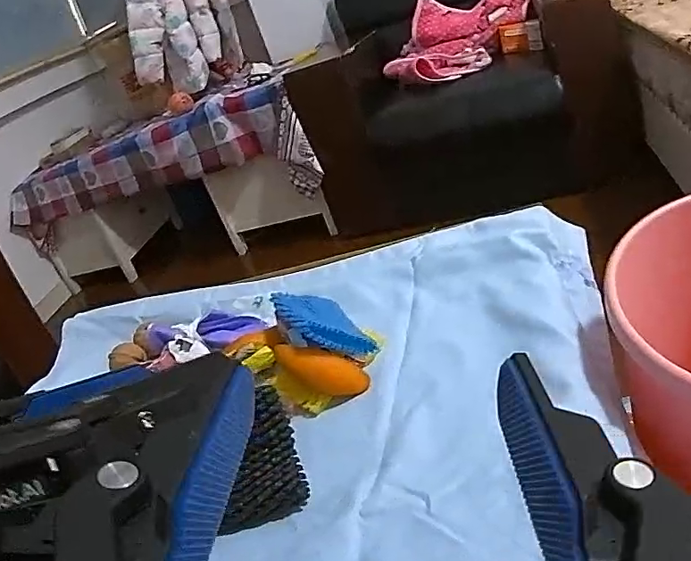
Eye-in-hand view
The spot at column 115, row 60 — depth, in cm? 179.9 cm or so.
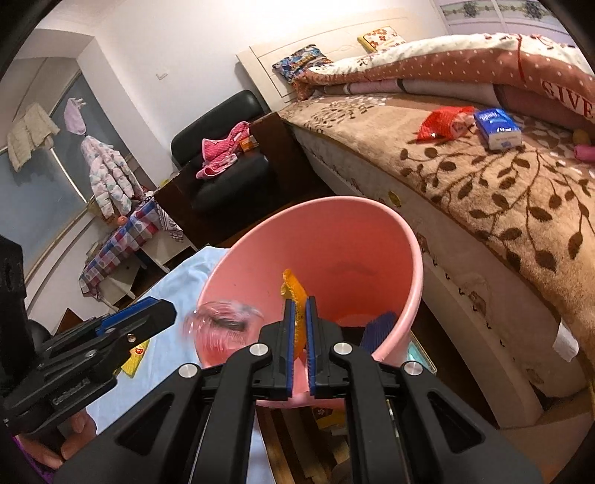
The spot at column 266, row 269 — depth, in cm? 30.2 cm or so.
